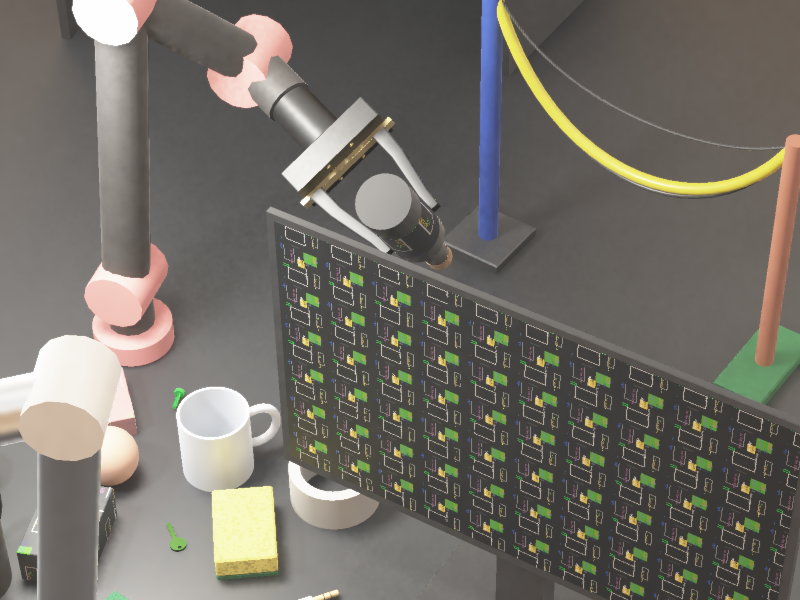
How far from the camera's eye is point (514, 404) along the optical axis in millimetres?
1977

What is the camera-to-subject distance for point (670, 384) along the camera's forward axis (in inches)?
72.64

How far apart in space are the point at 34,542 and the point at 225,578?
0.679 feet

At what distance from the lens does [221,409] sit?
2383 millimetres

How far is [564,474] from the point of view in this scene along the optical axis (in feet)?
6.56

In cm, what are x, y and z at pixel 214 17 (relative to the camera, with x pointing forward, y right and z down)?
(228.4, -20.0, -30.5)

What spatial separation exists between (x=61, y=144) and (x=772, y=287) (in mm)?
990

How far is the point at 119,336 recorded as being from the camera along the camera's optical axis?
2.50 m

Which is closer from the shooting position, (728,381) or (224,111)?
(728,381)

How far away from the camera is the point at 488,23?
241.8cm

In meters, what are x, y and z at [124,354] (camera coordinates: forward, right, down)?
(2.492, -0.325, 0.064)

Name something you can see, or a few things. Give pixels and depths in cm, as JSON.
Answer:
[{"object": "bottle", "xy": [402, 221], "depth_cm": 215.9}, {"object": "key", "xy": [176, 540], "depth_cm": 230.9}]

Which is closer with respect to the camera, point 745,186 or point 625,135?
point 745,186

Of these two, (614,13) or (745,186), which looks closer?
(745,186)

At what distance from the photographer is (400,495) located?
7.104ft

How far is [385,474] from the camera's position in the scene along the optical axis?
2157 millimetres

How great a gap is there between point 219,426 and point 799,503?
30.85 inches

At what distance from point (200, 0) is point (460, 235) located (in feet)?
2.12
